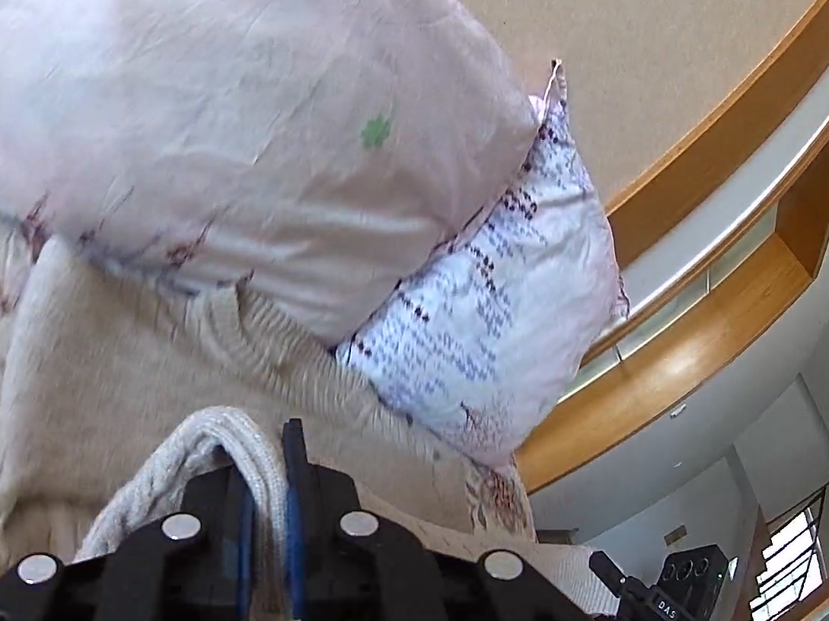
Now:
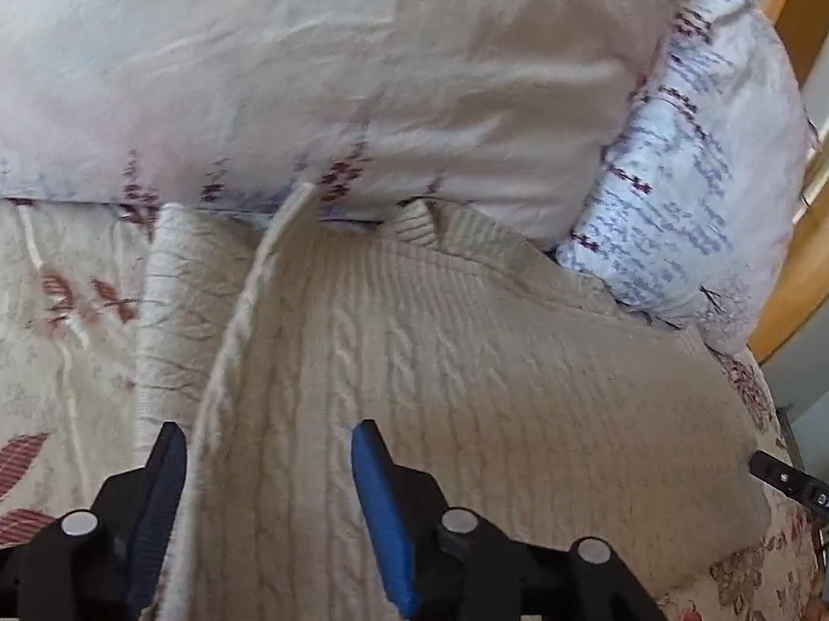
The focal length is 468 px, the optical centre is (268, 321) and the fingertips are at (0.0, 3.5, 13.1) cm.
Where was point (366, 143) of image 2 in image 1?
[205, 238]
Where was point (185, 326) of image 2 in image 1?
[47, 330]
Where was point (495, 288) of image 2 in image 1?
[275, 365]
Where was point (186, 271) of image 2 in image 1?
[56, 291]
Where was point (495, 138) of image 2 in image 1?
[301, 256]
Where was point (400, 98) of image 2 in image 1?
[239, 215]
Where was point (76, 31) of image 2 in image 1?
[46, 93]
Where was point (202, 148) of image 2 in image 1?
[94, 207]
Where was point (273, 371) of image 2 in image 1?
[97, 379]
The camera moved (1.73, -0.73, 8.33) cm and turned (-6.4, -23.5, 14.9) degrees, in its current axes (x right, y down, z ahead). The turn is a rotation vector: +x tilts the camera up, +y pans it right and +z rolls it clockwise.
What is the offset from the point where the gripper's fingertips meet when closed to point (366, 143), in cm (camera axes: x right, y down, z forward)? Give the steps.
Same point in image 1: (205, 238)
Lens distortion: too large to triangulate
Estimated depth ≈ 20.6 cm
Right of the camera ≈ 4.6 cm
Down from the camera ≈ -8.4 cm
From the fingertips = (right, down, depth) - fingertips = (4.6, -8.4, 20.6) - (0.0, 3.5, 13.1) = (4.6, -11.9, 7.5) cm
Between the fingers? no
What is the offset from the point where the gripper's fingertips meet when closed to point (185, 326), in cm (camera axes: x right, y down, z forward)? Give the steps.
Same point in image 1: (47, 330)
Lens distortion: too large to triangulate
Estimated depth ≈ 18.8 cm
Right of the camera = (x - centre x) · depth / focal length = (185 - 268) · 18.8 / 468 = -3.3 cm
Down from the camera = (y - centre y) · depth / focal length = (326 - 321) · 18.8 / 468 = 0.2 cm
From the fingertips = (right, down, depth) - fingertips = (-3.3, 0.2, 18.8) - (0.0, 3.5, 13.1) = (-3.3, -3.3, 5.7) cm
Between the fingers? no
